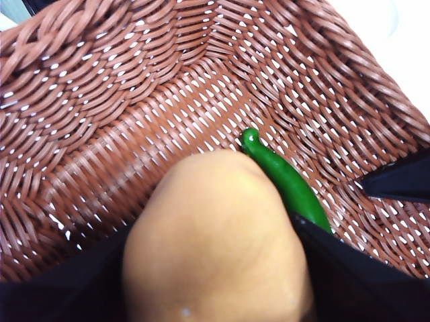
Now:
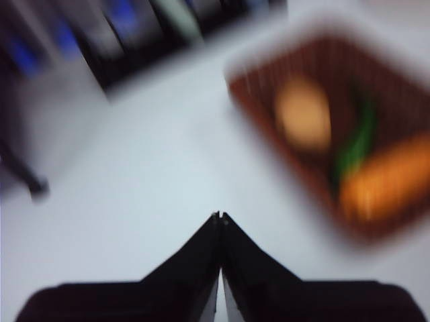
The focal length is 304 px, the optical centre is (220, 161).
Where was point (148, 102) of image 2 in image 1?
out of view
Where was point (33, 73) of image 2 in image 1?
out of view
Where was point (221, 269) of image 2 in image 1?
on the gripper
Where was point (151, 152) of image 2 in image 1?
out of view
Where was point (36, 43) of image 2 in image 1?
out of view
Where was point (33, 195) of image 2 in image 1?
out of view
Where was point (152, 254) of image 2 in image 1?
out of view
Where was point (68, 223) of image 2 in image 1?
out of view
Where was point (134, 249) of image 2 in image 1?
out of view
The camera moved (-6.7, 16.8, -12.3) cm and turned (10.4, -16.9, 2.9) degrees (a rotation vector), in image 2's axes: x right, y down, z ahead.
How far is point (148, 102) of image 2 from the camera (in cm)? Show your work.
In image 1: out of view, so can't triangulate
Estimated depth: about 53.8 cm
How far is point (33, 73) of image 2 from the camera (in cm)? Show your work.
In image 1: out of view, so can't triangulate
Estimated depth: about 67.3 cm
